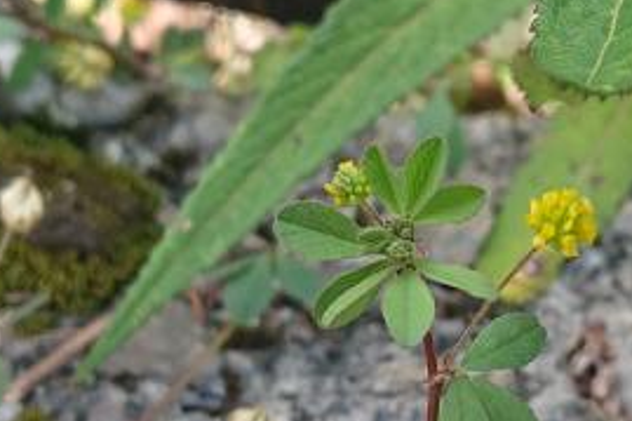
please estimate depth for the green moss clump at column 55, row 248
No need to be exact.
27 cm
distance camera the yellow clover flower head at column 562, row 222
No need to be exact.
21 cm
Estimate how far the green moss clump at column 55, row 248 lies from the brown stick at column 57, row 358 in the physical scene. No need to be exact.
2 cm
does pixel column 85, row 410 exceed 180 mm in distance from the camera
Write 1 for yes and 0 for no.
1
